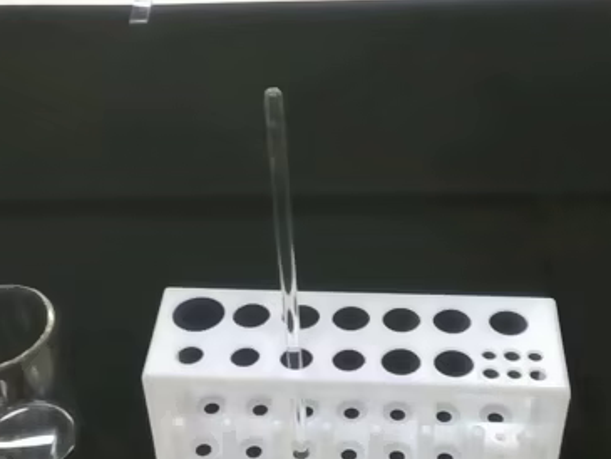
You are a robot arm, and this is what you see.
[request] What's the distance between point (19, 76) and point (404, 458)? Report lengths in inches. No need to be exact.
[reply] 22 inches
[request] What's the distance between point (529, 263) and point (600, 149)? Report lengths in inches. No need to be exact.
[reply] 6 inches
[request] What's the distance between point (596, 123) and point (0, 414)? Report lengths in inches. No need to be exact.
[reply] 22 inches
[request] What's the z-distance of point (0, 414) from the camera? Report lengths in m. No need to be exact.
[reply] 0.57 metres
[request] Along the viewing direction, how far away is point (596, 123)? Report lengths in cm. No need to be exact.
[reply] 88 centimetres
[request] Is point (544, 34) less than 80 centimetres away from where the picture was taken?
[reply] no
